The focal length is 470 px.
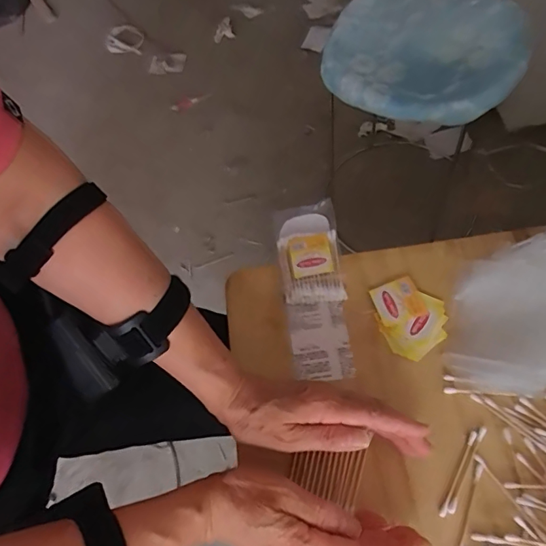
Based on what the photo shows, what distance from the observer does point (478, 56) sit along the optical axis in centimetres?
67.4

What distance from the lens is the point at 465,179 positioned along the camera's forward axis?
1.064 m

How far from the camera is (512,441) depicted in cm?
37.9

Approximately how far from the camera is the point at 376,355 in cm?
43.0

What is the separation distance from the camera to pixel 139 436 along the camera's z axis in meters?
0.493

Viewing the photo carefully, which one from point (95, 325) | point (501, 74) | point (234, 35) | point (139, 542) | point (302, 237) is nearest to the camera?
point (139, 542)

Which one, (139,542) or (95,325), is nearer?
(139,542)

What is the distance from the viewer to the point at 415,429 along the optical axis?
13.73 inches

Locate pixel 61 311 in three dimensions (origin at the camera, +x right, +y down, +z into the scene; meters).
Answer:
(-0.156, 0.029, 0.349)

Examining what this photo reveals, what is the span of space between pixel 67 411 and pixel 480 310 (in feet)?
1.348

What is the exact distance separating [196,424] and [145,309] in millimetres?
206

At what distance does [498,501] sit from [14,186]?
40.8 cm

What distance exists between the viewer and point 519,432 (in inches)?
15.00

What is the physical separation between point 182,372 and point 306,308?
14.6 centimetres

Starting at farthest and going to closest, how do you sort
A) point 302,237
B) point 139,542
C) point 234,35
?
1. point 234,35
2. point 302,237
3. point 139,542

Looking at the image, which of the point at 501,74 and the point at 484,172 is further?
the point at 484,172

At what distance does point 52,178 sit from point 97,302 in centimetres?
8.8

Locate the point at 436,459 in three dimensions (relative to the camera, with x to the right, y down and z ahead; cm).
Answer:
(13.2, 15.1, 38.2)

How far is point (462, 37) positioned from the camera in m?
0.714

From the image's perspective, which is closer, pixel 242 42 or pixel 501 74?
pixel 501 74

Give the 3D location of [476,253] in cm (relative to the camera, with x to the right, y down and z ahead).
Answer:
(19.4, -1.8, 45.0)

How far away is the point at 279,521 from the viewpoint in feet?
1.024

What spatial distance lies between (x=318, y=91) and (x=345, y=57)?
569 mm
